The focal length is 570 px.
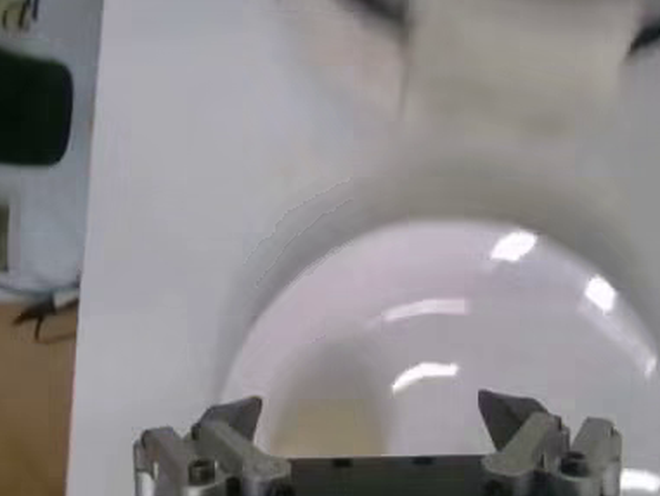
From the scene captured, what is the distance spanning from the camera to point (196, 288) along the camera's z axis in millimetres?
404

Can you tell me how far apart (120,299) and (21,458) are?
92.7 centimetres

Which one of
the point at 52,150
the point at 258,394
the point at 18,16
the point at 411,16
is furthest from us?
the point at 18,16

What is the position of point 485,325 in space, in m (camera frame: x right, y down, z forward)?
(0.109, 0.054, 0.393)

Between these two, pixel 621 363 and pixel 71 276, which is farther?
pixel 71 276

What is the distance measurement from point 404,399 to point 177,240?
194 mm

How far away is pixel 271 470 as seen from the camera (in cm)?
15.0

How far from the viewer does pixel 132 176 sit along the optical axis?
16.22 inches

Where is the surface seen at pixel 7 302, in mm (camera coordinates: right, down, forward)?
(-550, 95, 992)

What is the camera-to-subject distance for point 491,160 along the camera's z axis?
0.412 metres

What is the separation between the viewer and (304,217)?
0.409 meters

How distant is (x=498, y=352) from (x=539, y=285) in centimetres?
5.5

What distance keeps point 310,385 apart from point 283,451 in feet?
0.155

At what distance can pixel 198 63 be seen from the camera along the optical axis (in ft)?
1.378

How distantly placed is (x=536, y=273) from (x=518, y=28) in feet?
0.690

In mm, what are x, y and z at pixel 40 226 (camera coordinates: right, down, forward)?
(-452, -32, 915)

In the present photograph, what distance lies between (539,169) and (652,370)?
6.30 inches

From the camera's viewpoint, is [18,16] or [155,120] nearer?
[155,120]

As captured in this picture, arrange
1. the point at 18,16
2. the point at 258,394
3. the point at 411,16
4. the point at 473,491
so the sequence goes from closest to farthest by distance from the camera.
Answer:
the point at 473,491, the point at 411,16, the point at 258,394, the point at 18,16

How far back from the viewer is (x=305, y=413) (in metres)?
0.384

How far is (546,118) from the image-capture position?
222mm

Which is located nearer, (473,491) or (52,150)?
(473,491)

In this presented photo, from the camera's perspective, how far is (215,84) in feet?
1.373
